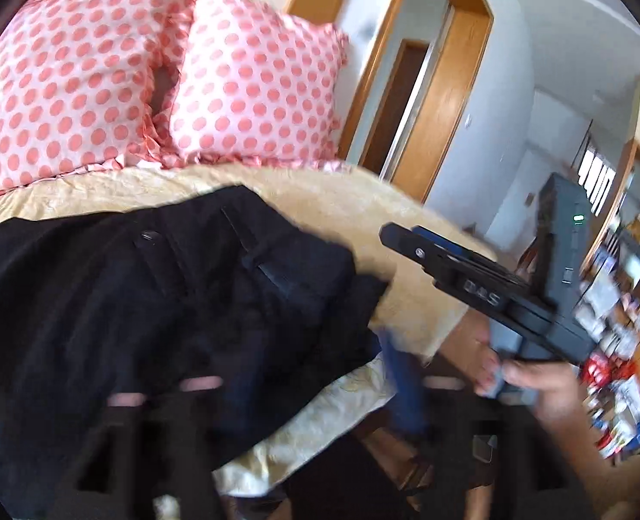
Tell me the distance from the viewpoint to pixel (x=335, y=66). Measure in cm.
51.6

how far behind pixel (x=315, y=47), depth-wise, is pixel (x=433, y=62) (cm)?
80.7

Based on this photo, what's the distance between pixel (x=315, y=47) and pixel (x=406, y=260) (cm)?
50.6

